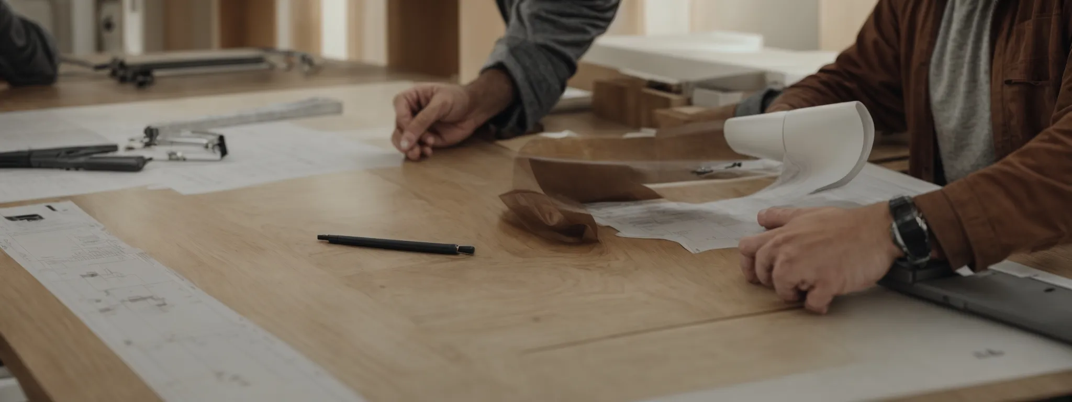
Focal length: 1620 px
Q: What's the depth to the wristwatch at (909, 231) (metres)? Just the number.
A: 1.181
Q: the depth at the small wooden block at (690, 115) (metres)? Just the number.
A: 1.719
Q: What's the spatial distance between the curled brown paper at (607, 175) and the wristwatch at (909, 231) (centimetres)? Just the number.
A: 34.0
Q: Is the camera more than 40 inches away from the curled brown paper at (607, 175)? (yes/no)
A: Yes
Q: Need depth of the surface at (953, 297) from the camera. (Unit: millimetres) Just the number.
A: 1171
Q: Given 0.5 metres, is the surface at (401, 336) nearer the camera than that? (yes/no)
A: No
